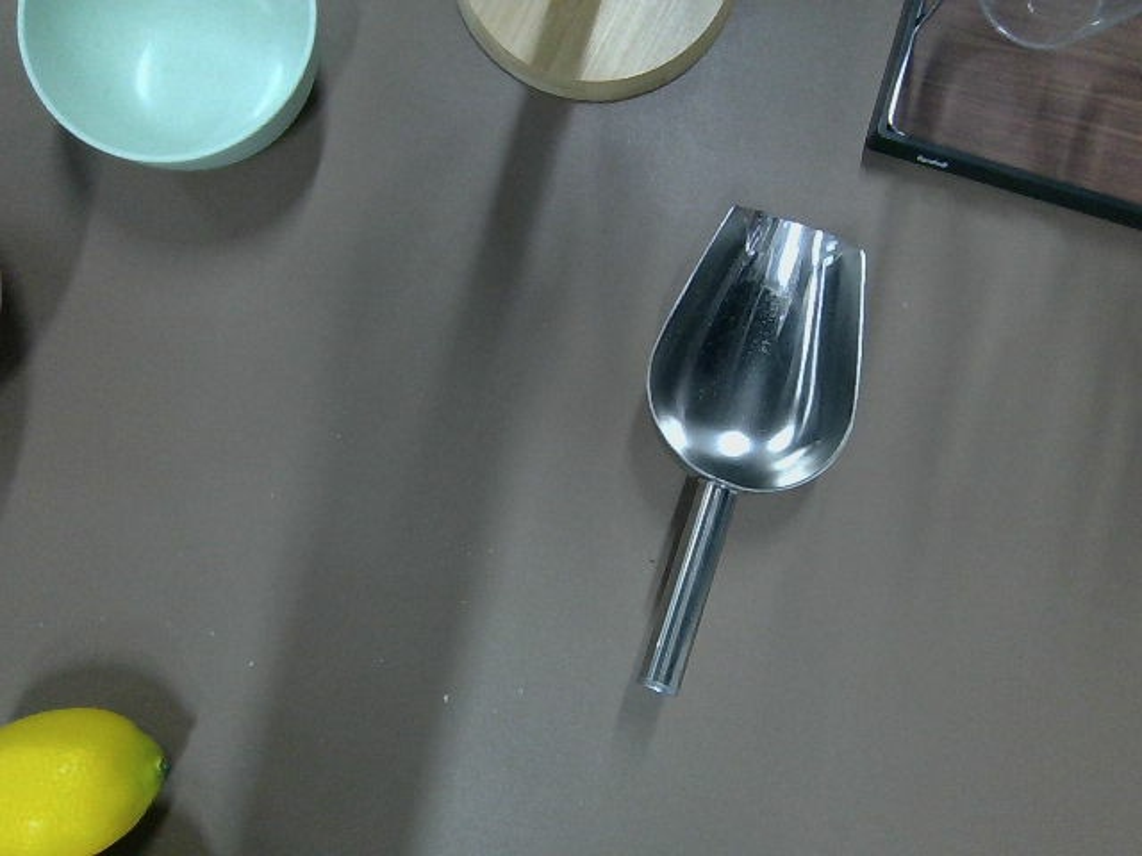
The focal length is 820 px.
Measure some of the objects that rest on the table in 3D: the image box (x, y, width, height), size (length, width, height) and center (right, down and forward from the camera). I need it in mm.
- metal scoop: [641, 207, 224, 489]; [224, 92, 53]; [75, 6, 386] mm

